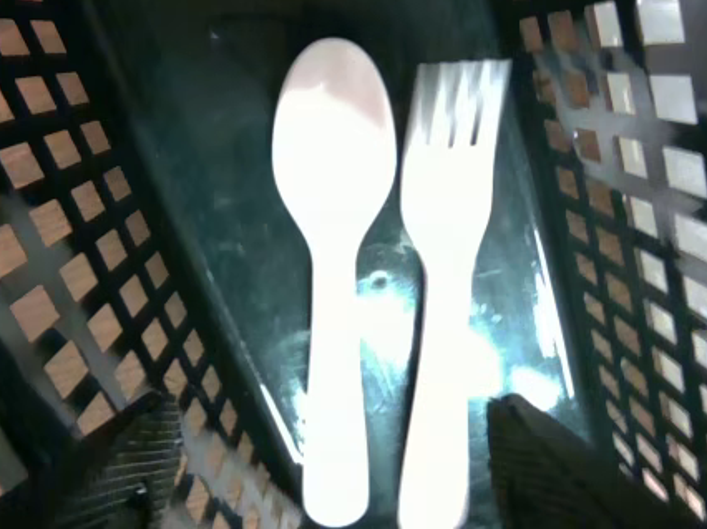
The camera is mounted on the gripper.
1. From fingertips to the white fork, what's the distance?
(A) 87 millimeters (B) 41 millimeters
A
2. How far would the fingers have to move in a straight line to touch the pale utensil near <332, 133>?
(A) 76 millimeters (B) 53 millimeters
A
